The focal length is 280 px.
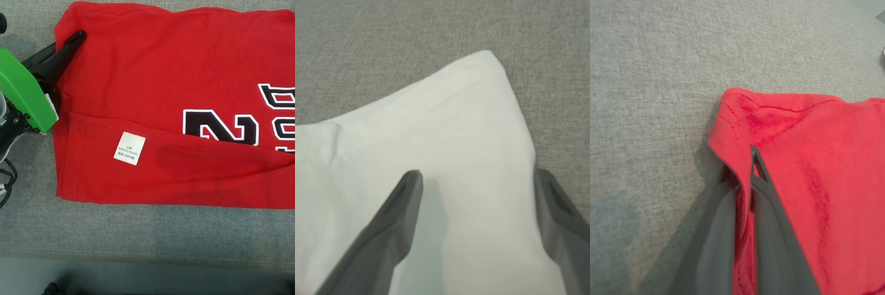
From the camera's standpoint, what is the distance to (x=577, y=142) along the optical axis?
0.097 metres

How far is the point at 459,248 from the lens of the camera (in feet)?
0.309

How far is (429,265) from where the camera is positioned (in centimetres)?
9.5

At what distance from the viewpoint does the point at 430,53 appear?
13.2cm

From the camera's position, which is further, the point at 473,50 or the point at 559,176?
the point at 473,50

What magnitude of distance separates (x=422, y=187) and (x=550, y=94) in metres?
0.061

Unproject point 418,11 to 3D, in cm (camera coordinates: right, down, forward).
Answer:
(-1.2, -6.9, 14.5)

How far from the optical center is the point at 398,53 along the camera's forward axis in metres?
0.138

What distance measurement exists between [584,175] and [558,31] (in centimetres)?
6.3

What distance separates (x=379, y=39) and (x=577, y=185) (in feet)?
0.383

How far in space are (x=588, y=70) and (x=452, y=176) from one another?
67 millimetres

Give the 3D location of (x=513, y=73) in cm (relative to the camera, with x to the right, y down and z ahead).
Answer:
(3.0, -3.0, 11.5)

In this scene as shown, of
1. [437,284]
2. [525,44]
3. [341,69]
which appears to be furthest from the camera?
[341,69]

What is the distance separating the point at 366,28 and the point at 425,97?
62 mm

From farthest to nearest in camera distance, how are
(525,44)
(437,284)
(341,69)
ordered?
(341,69)
(525,44)
(437,284)

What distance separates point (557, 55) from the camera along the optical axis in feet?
0.364

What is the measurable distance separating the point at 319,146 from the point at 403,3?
8.7 centimetres

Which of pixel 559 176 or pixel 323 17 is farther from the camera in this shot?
pixel 323 17

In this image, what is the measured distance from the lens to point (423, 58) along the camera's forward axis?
0.132 metres

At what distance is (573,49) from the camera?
109 millimetres

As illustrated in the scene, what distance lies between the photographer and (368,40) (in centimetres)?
14.8

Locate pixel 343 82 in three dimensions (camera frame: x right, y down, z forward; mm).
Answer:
(-48, -32, 142)

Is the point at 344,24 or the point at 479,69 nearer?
the point at 479,69
